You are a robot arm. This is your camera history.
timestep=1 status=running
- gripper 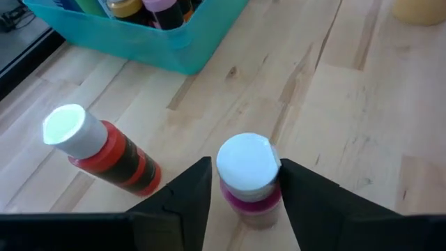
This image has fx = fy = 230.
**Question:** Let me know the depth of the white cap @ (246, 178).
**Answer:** 9 centimeters

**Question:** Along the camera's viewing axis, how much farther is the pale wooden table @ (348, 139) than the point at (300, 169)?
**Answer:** 10 centimeters

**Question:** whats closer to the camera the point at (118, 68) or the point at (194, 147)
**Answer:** the point at (194, 147)

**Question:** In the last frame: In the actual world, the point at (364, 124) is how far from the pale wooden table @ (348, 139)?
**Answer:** 2 centimeters

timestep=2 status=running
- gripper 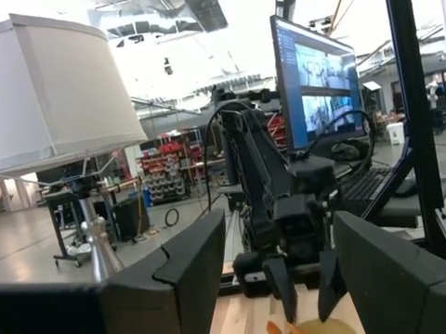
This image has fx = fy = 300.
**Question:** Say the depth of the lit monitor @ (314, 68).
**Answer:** 104 centimeters

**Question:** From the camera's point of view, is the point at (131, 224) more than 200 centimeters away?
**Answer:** yep

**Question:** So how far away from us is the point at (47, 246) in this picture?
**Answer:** 515 centimeters

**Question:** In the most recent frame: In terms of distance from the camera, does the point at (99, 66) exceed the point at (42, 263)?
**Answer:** nope

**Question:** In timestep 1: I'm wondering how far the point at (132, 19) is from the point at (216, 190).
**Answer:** 19 centimeters

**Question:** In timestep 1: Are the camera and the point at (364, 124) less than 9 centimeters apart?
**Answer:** nope

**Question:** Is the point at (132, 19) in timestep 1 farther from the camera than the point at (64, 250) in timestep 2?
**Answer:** nope

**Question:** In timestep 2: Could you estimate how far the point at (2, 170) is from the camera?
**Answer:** 43 centimeters

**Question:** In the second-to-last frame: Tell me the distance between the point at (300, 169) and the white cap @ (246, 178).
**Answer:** 2 centimeters

